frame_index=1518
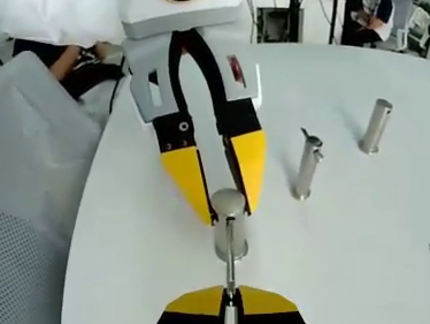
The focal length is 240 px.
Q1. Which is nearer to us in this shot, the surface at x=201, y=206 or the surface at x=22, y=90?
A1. surface at x=201, y=206

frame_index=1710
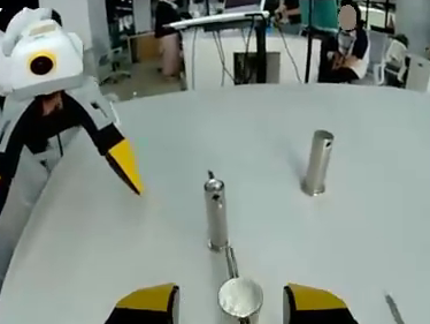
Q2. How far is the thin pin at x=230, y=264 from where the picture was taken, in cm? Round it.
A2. 18

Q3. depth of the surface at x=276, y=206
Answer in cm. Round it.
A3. 23

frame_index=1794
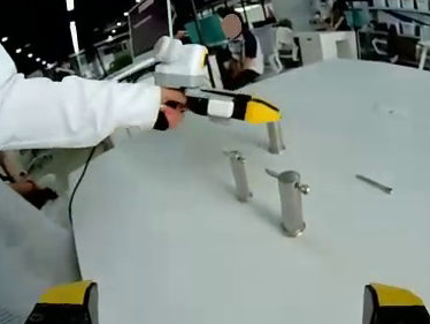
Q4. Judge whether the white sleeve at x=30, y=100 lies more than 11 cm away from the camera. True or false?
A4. True

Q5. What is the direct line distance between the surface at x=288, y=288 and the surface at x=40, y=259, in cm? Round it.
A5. 29

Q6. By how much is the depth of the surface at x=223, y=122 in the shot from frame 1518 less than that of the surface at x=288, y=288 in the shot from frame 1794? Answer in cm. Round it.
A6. 3

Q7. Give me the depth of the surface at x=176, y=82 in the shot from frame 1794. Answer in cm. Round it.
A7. 32

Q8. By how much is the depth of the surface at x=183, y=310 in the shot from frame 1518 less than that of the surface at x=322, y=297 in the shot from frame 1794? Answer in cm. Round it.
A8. 8

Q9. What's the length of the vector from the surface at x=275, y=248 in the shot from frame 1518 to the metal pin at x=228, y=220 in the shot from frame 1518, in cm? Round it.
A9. 7

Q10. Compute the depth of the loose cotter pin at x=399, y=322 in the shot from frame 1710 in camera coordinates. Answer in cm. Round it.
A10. 11

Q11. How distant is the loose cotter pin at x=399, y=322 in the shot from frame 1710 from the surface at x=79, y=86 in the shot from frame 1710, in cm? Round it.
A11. 35

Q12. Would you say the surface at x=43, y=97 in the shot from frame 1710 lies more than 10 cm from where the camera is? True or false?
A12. True

